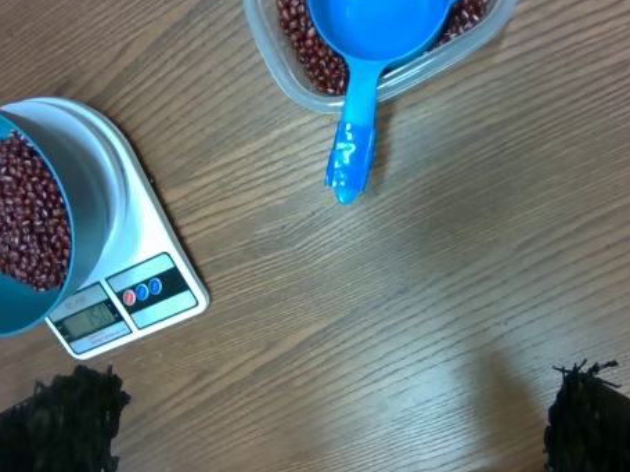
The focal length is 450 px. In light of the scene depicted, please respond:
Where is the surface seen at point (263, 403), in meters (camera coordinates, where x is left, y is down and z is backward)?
(0.047, 0.156, -0.423)

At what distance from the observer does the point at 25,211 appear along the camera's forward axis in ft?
1.166

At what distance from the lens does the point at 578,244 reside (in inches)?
13.31

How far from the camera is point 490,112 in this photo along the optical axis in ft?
1.084

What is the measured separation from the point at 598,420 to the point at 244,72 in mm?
344

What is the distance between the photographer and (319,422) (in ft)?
1.364

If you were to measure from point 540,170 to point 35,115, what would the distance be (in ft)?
1.284

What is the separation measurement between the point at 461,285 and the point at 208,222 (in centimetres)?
22.1

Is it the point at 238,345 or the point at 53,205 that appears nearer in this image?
the point at 53,205

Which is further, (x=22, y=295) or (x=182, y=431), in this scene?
(x=182, y=431)

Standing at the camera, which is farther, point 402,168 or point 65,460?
point 402,168

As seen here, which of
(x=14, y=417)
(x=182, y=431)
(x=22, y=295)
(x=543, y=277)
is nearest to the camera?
(x=14, y=417)

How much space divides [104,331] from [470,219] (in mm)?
337

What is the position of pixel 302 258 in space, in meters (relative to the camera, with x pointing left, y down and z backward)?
(0.010, 0.019, -0.385)

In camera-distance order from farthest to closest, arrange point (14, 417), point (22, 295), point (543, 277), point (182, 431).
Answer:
point (182, 431)
point (22, 295)
point (543, 277)
point (14, 417)

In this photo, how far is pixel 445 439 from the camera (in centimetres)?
39.4

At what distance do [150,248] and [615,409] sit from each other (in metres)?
0.366

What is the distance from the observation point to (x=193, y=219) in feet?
1.300

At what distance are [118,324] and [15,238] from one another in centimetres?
10.9

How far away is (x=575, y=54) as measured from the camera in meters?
0.311

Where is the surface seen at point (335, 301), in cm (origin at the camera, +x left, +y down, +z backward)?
(-1.8, 5.6, -38.7)

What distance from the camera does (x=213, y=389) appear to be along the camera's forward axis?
430 mm

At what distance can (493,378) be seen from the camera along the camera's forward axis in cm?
37.4
